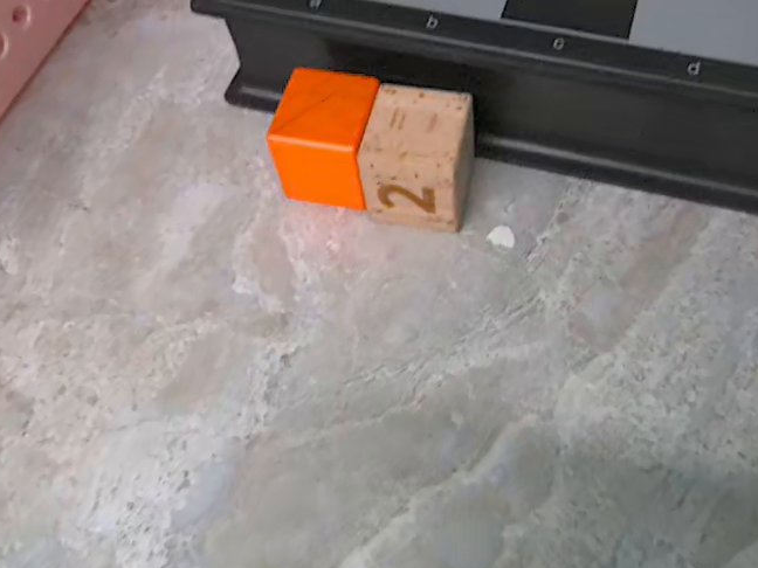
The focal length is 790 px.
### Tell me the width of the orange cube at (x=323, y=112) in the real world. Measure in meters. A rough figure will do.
0.03 meters

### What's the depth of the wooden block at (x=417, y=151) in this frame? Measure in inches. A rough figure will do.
9 inches

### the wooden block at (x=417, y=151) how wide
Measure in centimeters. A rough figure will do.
3 centimeters

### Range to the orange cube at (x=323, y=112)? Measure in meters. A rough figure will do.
0.24 meters

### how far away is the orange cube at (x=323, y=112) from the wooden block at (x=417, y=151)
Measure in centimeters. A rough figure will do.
3 centimeters

